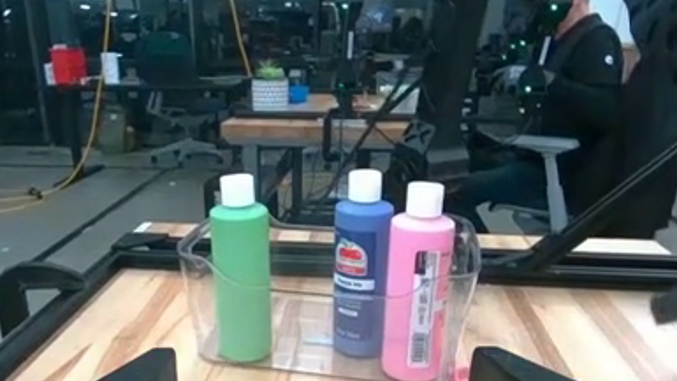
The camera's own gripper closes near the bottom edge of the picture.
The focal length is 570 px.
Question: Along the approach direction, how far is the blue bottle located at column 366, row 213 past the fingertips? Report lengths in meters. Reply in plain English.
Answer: Roughly 0.349 m ahead of the tips.

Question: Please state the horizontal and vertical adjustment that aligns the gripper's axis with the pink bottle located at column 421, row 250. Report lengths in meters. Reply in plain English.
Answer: To line the gripper up with the pink bottle located at column 421, row 250 in its own frame, it should move 0.095 m to the right and 0.076 m down.

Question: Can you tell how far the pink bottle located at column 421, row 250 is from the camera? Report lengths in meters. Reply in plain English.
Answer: About 0.436 m from the camera.

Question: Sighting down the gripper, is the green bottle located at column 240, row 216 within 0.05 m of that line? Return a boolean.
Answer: False

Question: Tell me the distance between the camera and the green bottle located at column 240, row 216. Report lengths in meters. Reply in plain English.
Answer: Somewhere near 0.458 m.

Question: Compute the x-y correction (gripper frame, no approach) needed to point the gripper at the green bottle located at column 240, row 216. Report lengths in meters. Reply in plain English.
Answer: Move the gripper 0.045 m to the left and 0.058 m down.

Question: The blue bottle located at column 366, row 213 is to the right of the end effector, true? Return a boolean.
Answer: True

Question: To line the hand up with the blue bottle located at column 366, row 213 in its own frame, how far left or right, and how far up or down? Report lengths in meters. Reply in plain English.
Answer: To center the blue bottle located at column 366, row 213 on the tool axis, the gripper moves 0.056 m to the right and 0.054 m down.

